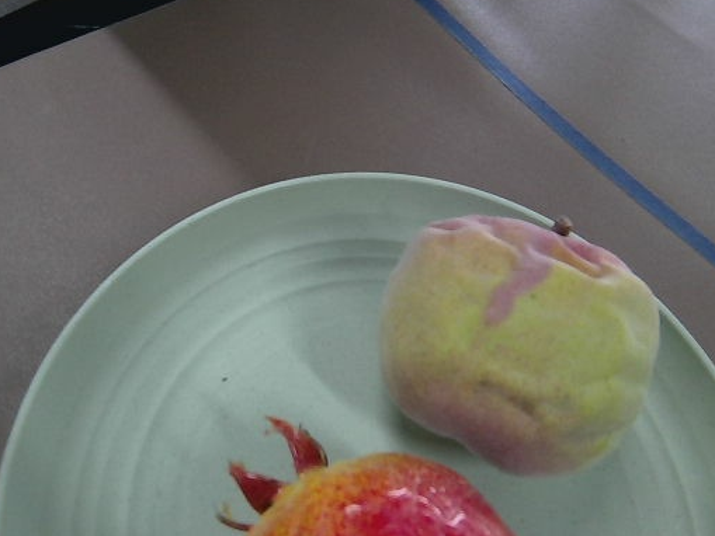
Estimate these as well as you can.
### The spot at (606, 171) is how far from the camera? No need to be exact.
~12 inches

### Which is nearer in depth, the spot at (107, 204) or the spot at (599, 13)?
the spot at (107, 204)

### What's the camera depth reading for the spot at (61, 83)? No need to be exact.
~11 inches

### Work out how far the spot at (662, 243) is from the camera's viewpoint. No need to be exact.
~11 inches

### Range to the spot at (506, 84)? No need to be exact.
~13 inches

